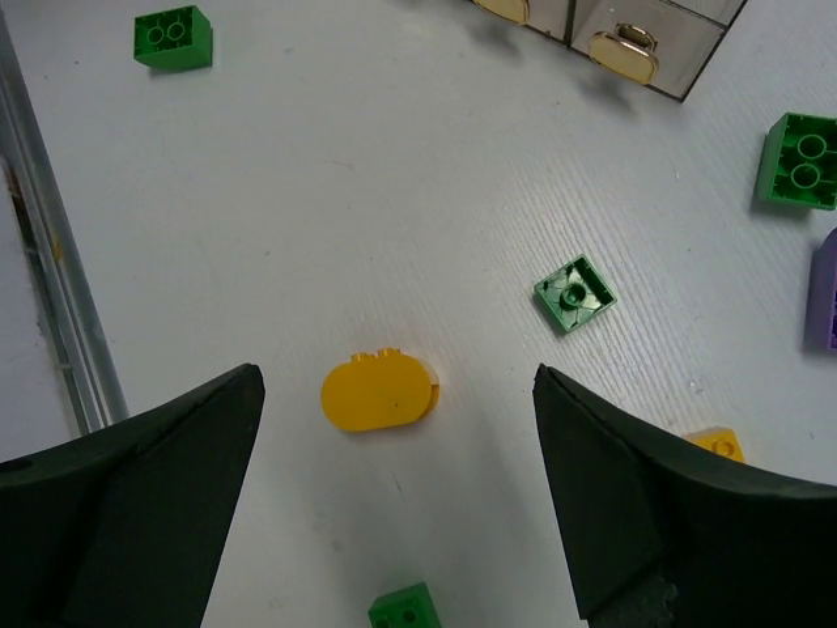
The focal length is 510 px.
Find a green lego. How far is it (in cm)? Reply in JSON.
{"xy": [173, 39], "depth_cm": 35.2}
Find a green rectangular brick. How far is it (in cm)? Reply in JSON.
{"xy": [577, 295], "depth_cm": 28.5}
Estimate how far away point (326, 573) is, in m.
0.31
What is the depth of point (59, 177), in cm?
38.2
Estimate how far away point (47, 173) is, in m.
0.38
